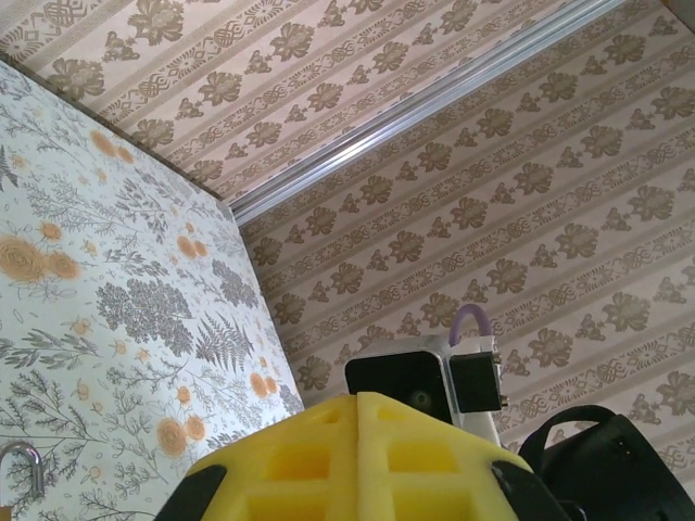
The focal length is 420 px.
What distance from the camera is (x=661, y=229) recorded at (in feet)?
2.322

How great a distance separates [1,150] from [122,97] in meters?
0.239

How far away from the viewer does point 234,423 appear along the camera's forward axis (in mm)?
541

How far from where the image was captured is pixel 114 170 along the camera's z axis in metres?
0.573

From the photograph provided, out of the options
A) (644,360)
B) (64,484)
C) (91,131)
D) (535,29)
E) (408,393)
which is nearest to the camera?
(408,393)

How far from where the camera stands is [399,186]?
2.862ft

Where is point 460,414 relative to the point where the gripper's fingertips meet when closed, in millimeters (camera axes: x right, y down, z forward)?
(42, 27, 76)

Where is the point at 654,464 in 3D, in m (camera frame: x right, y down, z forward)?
(0.138, 0.093, 0.191)

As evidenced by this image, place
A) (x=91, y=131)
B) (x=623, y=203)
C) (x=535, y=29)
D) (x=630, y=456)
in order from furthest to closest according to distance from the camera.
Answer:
(x=535, y=29)
(x=623, y=203)
(x=91, y=131)
(x=630, y=456)

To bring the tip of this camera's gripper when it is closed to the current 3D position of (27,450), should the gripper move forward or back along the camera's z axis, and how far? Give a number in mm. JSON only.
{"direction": "forward", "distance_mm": 202}

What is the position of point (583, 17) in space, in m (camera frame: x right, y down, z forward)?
(0.461, -0.483, 0.831)

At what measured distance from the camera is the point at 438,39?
77.0 cm

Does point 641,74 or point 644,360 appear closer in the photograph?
point 644,360

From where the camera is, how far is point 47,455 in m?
0.311

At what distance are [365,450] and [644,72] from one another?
3.197 ft

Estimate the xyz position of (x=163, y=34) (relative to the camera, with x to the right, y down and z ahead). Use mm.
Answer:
(-251, -303, 559)

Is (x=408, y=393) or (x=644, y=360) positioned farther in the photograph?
(x=644, y=360)

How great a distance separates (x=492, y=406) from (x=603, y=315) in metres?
0.650

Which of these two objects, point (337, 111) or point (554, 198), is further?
point (337, 111)

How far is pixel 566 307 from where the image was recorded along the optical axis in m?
0.723

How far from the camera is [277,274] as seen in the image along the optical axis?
2.970 ft

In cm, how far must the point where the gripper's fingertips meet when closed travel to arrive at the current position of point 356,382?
8.7

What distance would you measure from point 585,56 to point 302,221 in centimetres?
65.5

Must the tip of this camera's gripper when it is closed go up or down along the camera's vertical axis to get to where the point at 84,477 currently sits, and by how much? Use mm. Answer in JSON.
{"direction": "down", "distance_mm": 135}

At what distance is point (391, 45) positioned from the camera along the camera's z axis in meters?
0.738

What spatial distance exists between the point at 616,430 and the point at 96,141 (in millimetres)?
647

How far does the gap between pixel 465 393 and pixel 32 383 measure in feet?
1.107
